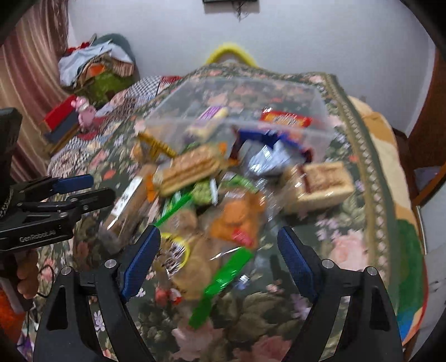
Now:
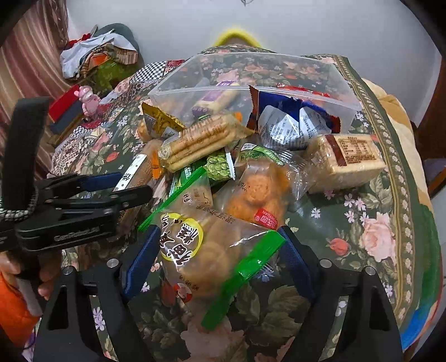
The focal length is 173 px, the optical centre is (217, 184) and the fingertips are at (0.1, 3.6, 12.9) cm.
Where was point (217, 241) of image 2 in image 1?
[200, 255]
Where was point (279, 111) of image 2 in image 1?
[258, 144]
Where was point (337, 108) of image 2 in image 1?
[313, 137]
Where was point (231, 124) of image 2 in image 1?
[215, 156]
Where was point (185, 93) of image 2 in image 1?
[177, 121]
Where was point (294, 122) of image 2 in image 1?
[271, 153]
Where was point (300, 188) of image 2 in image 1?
[271, 211]
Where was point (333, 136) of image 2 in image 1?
[305, 165]
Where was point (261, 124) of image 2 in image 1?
[242, 155]
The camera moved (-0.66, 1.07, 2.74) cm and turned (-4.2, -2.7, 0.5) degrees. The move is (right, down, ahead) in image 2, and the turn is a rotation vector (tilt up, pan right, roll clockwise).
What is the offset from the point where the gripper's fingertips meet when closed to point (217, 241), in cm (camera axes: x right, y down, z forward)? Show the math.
Same point in image 1: (200, 255)
Lens distortion: small
With the camera's turn undone = (200, 255) rotated by (4.2, 2.7, -0.5) degrees = (209, 240)
Parallax in x = 209 - 217 = -8 px, too small to triangulate
Depth by eye ≈ 9.7 cm
Right of the camera = (x - centre x) × depth / focal length = (217 - 217) × 9.7 / 173 = 0.0 cm
Down from the camera = (y - centre y) × depth / focal length = (241 - 184) × 9.7 / 173 = 3.2 cm
Offset = (right, down, depth) - fingertips = (0.0, 3.2, 9.7) - (0.1, 3.6, 12.9) = (-0.1, -0.4, -3.2) cm
Between the fingers? maybe
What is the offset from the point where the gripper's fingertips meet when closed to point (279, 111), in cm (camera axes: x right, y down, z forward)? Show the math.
Same point in image 1: (258, 144)
Lens distortion: too large to triangulate
Depth by eye ≈ 13.2 cm
Right of the camera ≈ 5.3 cm
Down from the camera ≈ -6.3 cm
Offset = (right, down, depth) - fingertips = (5.3, -6.3, 13.2) - (0.1, 3.6, 12.9) = (5.2, -9.9, 0.3) cm
Between the fingers? no
